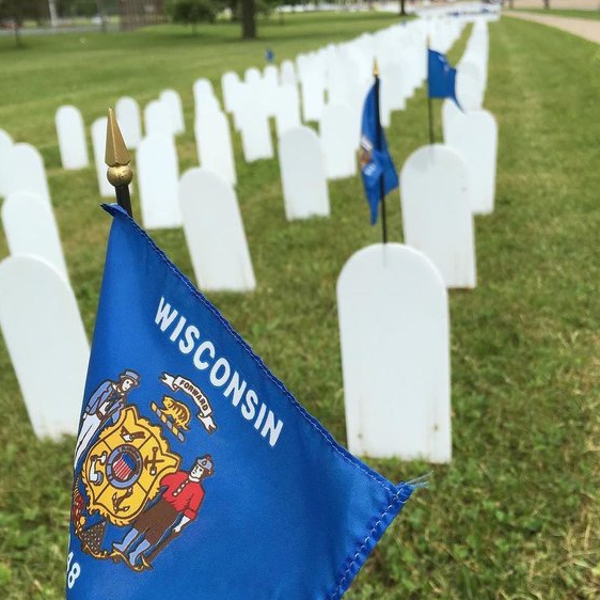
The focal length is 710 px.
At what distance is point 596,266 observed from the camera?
4535mm

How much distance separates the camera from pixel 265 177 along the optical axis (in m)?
7.77

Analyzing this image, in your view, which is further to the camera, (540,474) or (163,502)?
(540,474)

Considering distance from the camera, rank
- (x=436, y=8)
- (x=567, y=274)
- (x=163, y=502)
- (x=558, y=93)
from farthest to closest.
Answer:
(x=436, y=8) > (x=558, y=93) > (x=567, y=274) > (x=163, y=502)

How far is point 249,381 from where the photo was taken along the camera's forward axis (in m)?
1.26

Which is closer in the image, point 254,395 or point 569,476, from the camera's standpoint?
point 254,395

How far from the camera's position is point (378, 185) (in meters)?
3.57

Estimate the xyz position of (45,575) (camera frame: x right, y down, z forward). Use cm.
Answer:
(-87, 94, 243)

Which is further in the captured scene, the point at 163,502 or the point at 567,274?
the point at 567,274

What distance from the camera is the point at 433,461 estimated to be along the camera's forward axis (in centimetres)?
284

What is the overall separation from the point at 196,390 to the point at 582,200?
5.35m

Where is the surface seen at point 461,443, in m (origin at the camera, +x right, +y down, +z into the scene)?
(0.66, 0.58, 2.90)

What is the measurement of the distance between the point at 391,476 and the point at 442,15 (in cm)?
4382

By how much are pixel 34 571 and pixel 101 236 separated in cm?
408

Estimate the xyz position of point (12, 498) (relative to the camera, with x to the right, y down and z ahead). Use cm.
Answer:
(-115, 79, 284)

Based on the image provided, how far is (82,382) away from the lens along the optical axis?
3110 mm

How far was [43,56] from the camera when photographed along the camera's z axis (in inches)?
1099

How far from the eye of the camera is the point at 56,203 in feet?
24.1

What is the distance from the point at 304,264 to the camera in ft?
16.2

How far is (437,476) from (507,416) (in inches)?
19.1

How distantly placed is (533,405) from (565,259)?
74.2 inches

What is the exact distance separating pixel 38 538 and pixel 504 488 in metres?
1.70

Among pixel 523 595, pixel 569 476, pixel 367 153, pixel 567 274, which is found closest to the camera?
pixel 523 595
